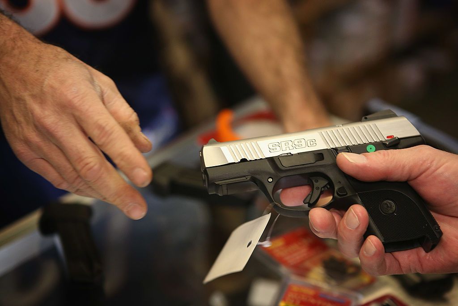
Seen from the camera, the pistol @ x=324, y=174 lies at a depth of 18.3 inches.
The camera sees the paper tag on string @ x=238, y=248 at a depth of 18.3 inches.
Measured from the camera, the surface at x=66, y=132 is 17.0 inches away.
